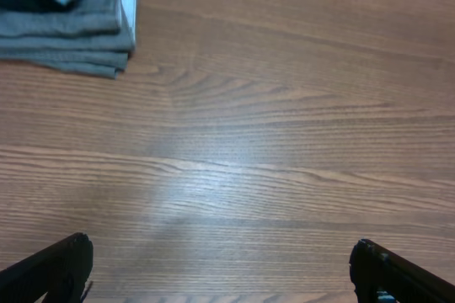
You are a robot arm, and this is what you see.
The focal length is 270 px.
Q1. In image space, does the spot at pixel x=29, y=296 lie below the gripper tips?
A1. yes

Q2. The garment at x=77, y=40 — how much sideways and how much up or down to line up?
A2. left: 16.2 cm and up: 5.1 cm

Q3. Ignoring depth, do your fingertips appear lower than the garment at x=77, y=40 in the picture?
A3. yes

